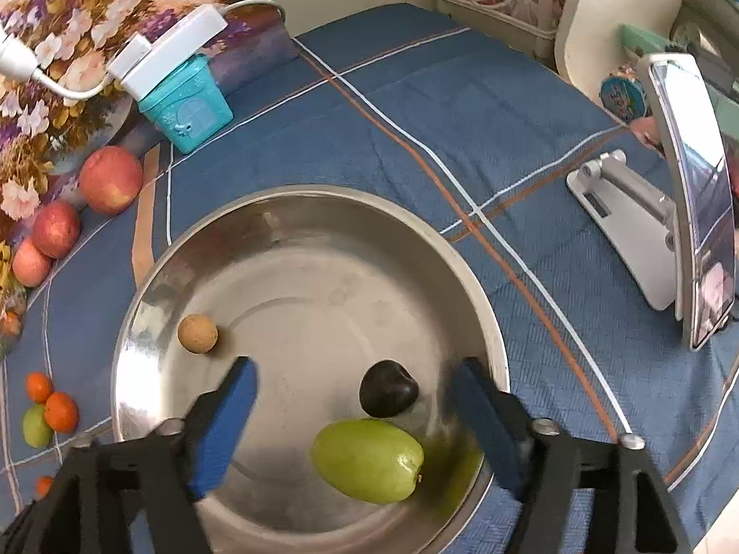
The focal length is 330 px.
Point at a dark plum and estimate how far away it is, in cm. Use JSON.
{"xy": [389, 388], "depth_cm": 14.2}
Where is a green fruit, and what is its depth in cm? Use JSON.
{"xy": [368, 460], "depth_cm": 11.8}
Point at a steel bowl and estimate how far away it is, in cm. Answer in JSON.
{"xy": [303, 209], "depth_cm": 19.2}
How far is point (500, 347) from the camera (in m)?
0.126
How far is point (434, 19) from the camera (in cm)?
32.0
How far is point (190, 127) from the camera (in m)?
0.277
